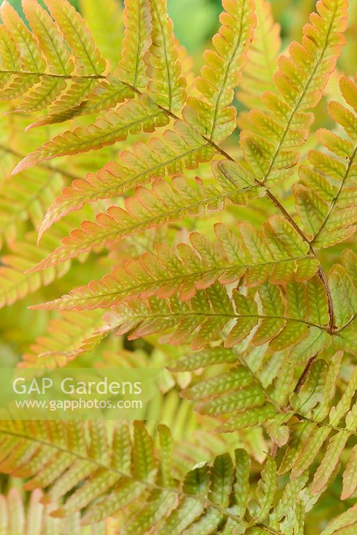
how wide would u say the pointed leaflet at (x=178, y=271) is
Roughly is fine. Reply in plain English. I'd estimate 2 centimetres.
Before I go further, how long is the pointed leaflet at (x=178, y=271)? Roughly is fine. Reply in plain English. Looks like 10 centimetres.
